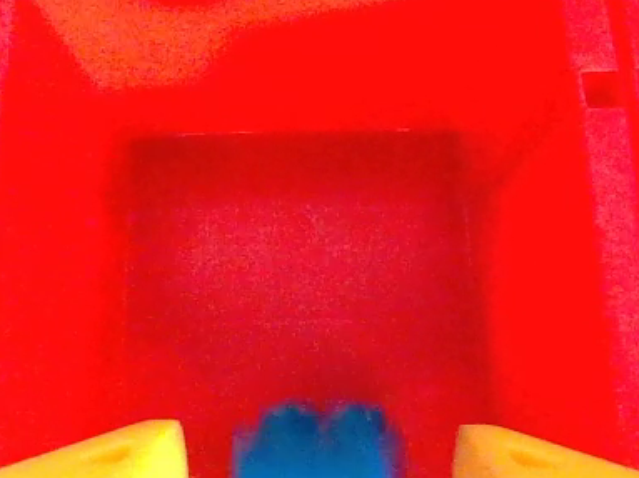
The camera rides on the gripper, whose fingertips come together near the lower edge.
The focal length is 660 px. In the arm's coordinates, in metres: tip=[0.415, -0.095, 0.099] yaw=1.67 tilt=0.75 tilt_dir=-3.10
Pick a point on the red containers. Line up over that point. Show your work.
Red containers: pixel (59, 144)
Going straight down, the gripper lands at: (308, 441)
Error right in the picture: about -0.055 m
Error up in the picture: about 0.062 m
Picture right, in the arm's axes = (cos(yaw), sin(yaw)) = (cos(1.67), sin(1.67)) = (-0.099, 0.995)
Picture up, in the arm's axes = (-sin(yaw), cos(yaw)) = (-0.995, -0.099)
Move = error right * picture right + error up * picture up = -0.055 * (-0.099, 0.995) + 0.062 * (-0.995, -0.099) = (-0.056, -0.061) m
New position = tip + move = (0.415, -0.095) + (-0.056, -0.061) = (0.359, -0.156) m
Length of the move = sqrt((-0.056)^2 + (-0.061)^2) = 0.083 m
Lined up before the move (within 0.02 m)? 0.083 >= 0.02, so no
